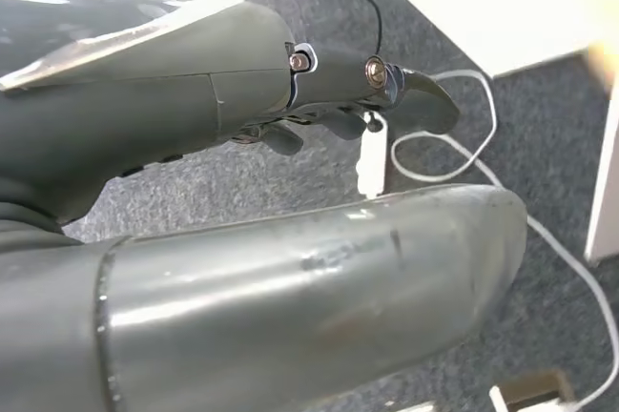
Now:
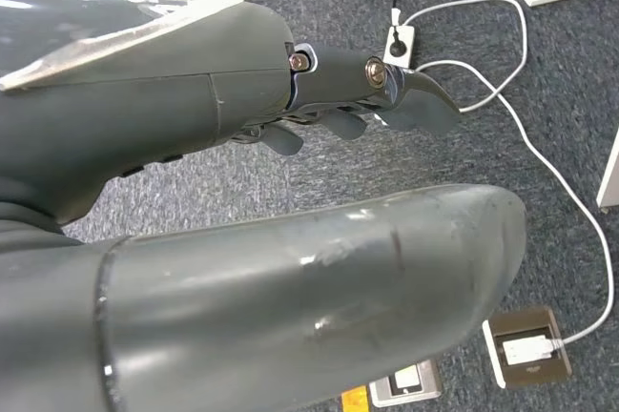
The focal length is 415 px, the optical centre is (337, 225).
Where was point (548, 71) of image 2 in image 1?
[519, 134]
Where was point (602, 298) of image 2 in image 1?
[608, 354]
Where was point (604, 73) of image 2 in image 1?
[571, 132]
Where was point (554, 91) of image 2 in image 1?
[527, 152]
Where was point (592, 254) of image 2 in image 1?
[591, 308]
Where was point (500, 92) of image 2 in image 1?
[477, 157]
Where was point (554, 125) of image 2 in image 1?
[533, 184]
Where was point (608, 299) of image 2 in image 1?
[614, 355]
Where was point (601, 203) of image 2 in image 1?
[591, 256]
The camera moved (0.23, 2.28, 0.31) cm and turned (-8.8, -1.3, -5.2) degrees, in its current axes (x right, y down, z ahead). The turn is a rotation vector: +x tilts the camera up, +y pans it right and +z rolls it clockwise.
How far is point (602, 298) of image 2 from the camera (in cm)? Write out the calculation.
In image 1: (608, 354)
Lens distortion: small
Without the rotation = (608, 354) rotated by (8.8, 1.3, 5.2) degrees = (601, 312)
Disparity in y = 312 − 298 = 14 px
Pixels from centre = 312 − 225 = 87 px
Depth = (focal length × move down − pixels from centre × move ahead) ÷ disparity = (415 × 2.28 − 87 × 0.31) ÷ 14 = (946.2 − 26.97) ÷ 14 = 919.23 ÷ 14 = 65.7 cm
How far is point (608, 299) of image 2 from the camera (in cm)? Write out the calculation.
In image 1: (614, 355)
Lens distortion: small
Without the rotation = (614, 355) rotated by (8.8, 1.3, 5.2) degrees = (607, 313)
Disparity in y = 313 − 299 = 14 px
Pixels from centre = 313 − 225 = 88 px
Depth = (focal length × move down − pixels from centre × move ahead) ÷ disparity = (415 × 2.28 − 88 × 0.31) ÷ 14 = (946.2 − 27.28) ÷ 14 = 918.92 ÷ 14 = 65.6 cm
